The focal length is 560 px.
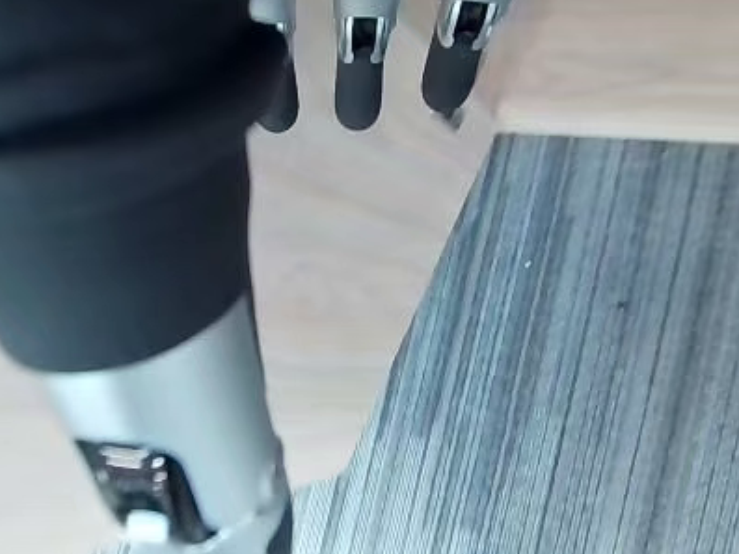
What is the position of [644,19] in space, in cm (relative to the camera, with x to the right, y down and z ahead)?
(24.6, -23.5, 54.2)

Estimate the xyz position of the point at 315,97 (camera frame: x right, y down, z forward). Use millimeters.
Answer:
(-36, -117, 363)

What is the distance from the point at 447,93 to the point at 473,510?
0.544 meters

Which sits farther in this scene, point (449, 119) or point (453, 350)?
point (453, 350)

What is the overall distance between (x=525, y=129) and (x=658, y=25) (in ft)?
0.471

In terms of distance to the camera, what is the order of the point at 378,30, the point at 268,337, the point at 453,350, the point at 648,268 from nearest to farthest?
1. the point at 378,30
2. the point at 268,337
3. the point at 648,268
4. the point at 453,350

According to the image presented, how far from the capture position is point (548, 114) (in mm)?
590

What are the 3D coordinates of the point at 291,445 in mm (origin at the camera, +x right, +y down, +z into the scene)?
(-73, 153, 521)

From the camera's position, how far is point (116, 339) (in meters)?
0.045

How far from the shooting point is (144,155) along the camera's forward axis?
0.040 meters

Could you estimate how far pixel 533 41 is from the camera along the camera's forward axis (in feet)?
1.910

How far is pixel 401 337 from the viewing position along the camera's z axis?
62.4 cm

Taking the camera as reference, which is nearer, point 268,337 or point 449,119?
point 268,337

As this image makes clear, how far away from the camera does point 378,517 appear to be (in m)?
0.679

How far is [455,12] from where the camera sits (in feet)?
0.471

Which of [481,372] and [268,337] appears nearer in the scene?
[268,337]

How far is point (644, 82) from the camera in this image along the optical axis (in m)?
0.538

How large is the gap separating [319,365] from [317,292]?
0.269 feet

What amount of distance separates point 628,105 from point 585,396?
0.278m

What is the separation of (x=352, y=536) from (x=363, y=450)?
9.9cm

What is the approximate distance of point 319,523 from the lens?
2.344ft

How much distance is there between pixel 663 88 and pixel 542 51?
0.114 metres

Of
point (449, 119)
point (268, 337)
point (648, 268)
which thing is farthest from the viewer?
point (648, 268)
